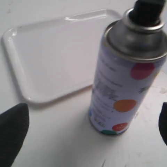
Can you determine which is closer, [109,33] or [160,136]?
[109,33]

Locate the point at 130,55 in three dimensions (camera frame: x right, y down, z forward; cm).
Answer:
(3.6, -2.1, 12.7)

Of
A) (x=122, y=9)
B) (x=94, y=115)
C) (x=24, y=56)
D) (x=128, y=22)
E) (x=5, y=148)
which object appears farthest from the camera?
(x=122, y=9)

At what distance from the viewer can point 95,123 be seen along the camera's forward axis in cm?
22.0

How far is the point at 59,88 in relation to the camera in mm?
267

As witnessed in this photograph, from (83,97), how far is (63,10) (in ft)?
0.832

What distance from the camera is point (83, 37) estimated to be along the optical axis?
0.351 meters

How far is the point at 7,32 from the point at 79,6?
0.623 ft

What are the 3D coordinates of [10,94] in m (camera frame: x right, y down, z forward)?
(-0.105, 0.015, 0.257)

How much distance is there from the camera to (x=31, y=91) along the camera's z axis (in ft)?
0.858

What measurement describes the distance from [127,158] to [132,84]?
0.361ft

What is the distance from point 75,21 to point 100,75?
262 millimetres

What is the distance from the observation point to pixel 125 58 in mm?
128

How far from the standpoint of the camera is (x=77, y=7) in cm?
42.7

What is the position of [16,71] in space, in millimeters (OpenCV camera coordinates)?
(-108, -20, 283)

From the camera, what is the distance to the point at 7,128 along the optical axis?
0.285 ft

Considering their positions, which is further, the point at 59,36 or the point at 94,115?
the point at 59,36

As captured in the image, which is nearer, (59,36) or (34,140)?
(34,140)

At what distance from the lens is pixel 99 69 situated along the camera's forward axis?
15.7 cm

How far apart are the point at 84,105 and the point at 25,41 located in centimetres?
17.6

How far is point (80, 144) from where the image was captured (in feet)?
0.712

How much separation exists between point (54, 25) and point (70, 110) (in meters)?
0.209

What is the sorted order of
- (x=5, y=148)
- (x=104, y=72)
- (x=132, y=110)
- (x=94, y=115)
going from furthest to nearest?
(x=94, y=115) > (x=132, y=110) > (x=104, y=72) > (x=5, y=148)
